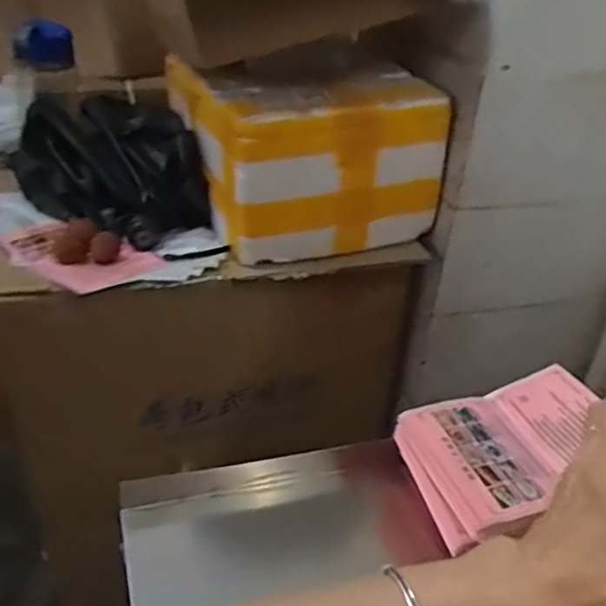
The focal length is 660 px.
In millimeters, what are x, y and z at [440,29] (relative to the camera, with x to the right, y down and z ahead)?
(147, -293, 715)

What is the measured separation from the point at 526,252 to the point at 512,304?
7.7 cm

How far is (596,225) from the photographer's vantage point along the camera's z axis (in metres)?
0.821

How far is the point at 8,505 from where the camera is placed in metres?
1.008

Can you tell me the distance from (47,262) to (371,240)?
1.201 ft

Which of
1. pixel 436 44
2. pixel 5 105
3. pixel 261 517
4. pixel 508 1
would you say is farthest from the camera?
pixel 5 105

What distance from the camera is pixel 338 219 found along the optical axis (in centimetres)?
75.5

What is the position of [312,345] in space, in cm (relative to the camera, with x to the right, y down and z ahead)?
(1.1, 5.4, 83.1)

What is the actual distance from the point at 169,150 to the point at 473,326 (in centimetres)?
44.9

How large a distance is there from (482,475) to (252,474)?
19.6 centimetres

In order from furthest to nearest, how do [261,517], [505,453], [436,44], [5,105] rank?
1. [5,105]
2. [436,44]
3. [261,517]
4. [505,453]

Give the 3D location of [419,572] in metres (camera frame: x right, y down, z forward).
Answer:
(0.065, 0.150, 0.368)

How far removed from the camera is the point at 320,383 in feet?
2.872

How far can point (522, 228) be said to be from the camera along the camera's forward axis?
2.643 feet

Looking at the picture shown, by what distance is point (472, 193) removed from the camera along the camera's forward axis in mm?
773

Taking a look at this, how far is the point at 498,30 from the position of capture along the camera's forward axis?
680mm

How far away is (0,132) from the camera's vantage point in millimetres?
991

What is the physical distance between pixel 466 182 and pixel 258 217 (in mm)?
247

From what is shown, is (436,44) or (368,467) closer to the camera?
(368,467)

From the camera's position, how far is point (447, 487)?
20.32 inches

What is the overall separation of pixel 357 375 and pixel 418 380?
9.2cm

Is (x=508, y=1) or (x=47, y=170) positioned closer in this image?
(x=508, y=1)

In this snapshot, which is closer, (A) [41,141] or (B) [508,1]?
(B) [508,1]
